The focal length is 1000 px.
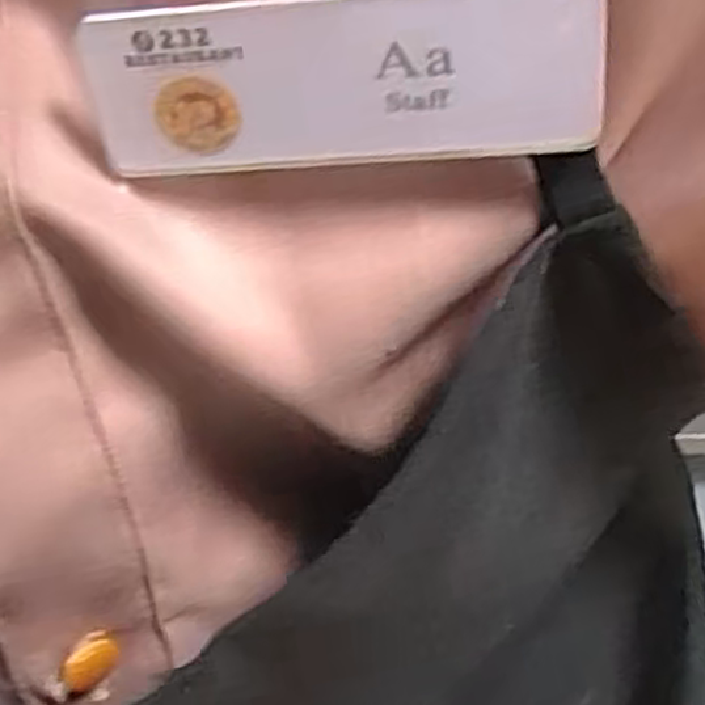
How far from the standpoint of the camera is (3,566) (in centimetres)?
17.3

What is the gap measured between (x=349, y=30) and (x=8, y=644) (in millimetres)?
123

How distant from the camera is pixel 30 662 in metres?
0.187

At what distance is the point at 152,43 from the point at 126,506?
0.079 meters

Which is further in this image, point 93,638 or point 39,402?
point 93,638

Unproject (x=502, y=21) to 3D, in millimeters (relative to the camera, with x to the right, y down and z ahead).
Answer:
(21, -46, 137)

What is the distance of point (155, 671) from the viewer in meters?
0.201

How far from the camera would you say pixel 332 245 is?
0.164 m

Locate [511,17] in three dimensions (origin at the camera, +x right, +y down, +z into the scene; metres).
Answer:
(0.022, -0.046, 0.137)

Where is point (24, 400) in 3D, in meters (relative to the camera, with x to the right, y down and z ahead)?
(-0.054, 0.008, 0.166)

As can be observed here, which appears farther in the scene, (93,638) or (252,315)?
(93,638)

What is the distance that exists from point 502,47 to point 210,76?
0.043 meters

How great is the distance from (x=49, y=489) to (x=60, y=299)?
0.033 metres

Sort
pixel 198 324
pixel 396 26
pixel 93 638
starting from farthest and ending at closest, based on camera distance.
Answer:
pixel 93 638 → pixel 198 324 → pixel 396 26

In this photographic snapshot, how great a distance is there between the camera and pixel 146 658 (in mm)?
198

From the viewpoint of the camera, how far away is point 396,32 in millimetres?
141

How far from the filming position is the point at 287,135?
15.2cm

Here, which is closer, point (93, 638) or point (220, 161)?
point (220, 161)

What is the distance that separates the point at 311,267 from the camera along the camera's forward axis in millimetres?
164

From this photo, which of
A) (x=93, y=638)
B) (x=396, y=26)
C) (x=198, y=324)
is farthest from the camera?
(x=93, y=638)

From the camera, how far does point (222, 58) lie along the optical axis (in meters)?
0.145

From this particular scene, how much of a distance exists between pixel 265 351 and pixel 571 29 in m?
0.068
